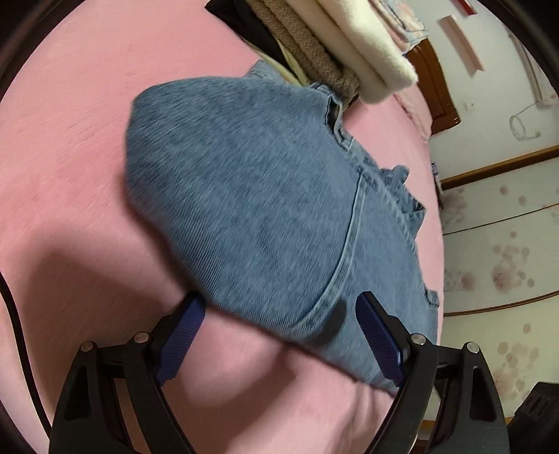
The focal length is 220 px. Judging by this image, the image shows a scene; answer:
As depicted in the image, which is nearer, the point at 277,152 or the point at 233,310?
the point at 233,310

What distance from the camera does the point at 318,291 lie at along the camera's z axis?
0.117 meters

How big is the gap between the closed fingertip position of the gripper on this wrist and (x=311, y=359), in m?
0.061

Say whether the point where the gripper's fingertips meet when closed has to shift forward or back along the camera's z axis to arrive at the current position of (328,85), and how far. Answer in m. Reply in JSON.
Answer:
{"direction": "forward", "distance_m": 0.087}

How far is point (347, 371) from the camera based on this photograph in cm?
15.5

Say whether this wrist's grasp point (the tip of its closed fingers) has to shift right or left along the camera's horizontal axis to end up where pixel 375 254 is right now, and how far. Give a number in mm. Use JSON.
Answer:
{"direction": "right", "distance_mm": 90}

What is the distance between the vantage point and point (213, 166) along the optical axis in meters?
0.093

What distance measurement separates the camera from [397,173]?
312 mm

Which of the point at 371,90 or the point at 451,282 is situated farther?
the point at 451,282

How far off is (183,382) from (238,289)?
0.193 feet

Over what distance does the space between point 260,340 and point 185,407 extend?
0.061 meters

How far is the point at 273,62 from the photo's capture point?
0.199 metres

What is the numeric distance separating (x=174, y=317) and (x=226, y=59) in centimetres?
21.5

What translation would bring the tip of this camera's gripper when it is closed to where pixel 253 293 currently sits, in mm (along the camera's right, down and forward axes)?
(-11, -8, -33)

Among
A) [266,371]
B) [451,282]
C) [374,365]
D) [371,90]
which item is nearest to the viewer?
[266,371]

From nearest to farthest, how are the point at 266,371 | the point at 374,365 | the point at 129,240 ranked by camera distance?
1. the point at 129,240
2. the point at 266,371
3. the point at 374,365

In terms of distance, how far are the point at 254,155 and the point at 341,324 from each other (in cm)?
11.7

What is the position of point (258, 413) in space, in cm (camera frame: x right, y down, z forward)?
(-1.3, 11.2, 10.2)

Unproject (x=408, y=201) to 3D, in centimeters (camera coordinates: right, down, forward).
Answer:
(24.4, -6.7, 34.5)

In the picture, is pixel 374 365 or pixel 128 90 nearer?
pixel 128 90

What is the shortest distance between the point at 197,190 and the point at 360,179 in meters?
0.182

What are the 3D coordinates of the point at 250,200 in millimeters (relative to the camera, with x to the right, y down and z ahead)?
(-14, -18, 104)

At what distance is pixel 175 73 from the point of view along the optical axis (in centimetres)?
11.0

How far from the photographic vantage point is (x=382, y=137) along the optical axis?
0.407 m

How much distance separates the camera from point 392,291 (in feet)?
0.657

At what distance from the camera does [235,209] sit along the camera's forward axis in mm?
97

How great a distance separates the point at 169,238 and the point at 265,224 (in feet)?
0.153
